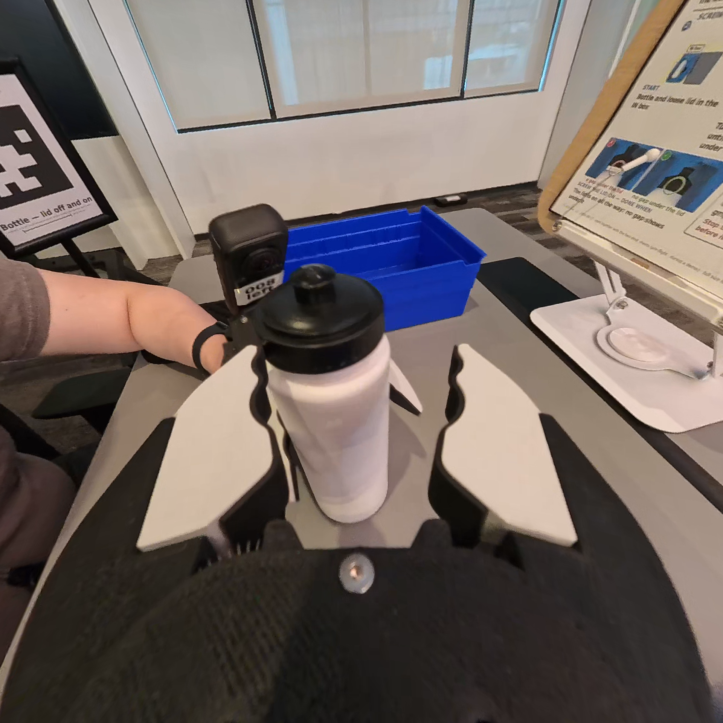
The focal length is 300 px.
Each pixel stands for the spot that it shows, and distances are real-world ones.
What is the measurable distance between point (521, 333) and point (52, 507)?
26.01 inches

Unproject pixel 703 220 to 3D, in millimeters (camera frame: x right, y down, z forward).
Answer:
(282, -116, 250)

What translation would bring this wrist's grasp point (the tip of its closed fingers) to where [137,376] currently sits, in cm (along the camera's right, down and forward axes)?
(-31.8, 2.7, 28.8)

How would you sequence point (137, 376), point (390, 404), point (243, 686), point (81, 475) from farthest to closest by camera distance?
point (81, 475) → point (137, 376) → point (390, 404) → point (243, 686)

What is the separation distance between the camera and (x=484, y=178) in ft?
9.622

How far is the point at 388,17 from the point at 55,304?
9.778ft

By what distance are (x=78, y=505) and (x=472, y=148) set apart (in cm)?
344.5

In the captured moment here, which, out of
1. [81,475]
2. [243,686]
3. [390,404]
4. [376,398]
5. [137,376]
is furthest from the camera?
[81,475]

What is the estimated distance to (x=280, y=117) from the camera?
2.319 m

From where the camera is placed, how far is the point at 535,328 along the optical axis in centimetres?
44.4

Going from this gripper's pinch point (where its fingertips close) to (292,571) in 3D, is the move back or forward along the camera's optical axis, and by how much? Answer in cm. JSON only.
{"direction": "back", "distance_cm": 9.5}

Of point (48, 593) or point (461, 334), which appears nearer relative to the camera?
point (48, 593)

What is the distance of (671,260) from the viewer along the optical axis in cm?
26.6

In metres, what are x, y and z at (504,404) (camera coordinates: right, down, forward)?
(0.044, 0.013, 0.093)

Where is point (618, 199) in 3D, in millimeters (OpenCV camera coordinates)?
(263, -166, 311)

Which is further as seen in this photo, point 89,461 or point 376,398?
point 89,461

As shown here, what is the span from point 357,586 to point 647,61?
0.496 metres

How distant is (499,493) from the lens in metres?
0.067

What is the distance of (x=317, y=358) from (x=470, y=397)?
0.219ft

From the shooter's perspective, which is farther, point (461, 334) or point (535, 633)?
point (461, 334)

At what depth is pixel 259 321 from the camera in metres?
0.145

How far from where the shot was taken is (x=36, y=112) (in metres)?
0.632

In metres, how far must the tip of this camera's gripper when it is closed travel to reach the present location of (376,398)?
0.035

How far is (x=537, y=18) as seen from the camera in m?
2.310

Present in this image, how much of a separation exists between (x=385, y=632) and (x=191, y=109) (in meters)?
3.064

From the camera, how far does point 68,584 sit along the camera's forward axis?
0.052 m

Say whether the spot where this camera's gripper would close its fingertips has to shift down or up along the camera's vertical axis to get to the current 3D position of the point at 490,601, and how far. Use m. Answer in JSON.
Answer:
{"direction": "down", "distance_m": 0.043}
